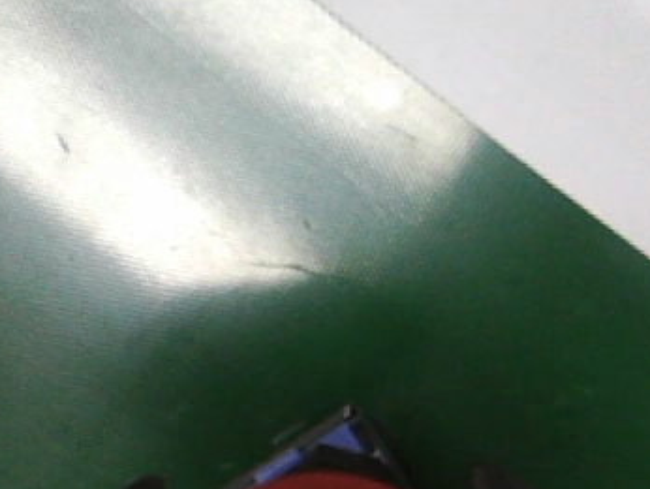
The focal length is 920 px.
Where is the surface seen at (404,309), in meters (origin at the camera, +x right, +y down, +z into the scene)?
(0.016, 0.013, 0.181)

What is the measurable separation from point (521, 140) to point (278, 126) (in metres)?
0.101

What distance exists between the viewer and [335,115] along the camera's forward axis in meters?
0.184

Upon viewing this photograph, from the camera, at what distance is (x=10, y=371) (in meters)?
0.177

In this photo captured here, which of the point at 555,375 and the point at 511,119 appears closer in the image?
the point at 555,375

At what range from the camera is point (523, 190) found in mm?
185

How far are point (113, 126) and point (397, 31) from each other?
0.353 feet

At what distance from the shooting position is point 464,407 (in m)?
0.180

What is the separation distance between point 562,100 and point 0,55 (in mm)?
153

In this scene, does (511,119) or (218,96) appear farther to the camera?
(511,119)

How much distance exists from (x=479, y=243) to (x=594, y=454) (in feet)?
0.153

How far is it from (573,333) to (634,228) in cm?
8.9

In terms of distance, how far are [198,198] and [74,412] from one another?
0.157 feet

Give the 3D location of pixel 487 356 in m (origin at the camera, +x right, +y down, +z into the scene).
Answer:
(0.032, 0.022, 0.181)

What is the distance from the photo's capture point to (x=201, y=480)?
0.578ft

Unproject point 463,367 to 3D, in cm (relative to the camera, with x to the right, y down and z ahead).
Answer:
(2.7, 2.4, 18.1)

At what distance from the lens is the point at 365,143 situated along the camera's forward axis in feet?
0.603

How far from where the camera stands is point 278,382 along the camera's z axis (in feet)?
0.586

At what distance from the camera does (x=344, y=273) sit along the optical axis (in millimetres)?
182

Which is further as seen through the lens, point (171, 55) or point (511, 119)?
point (511, 119)

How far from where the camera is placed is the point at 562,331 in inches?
7.19
